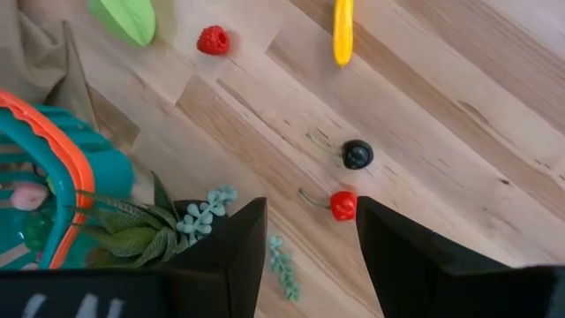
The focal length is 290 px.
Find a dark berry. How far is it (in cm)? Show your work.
Location: (357, 154)
Edge pixels: (342, 155), (373, 155)
Size in the image = 373 - 342 = 31 px
Physical size ~ 2.4 cm
Depth = focal length * physical size / size in the image = 290 * 2.4 / 31 = 22.5 cm
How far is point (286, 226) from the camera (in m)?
0.27
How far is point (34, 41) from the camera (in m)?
0.27
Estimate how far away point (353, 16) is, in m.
0.21
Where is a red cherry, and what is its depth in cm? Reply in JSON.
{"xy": [342, 205], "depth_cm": 23.6}
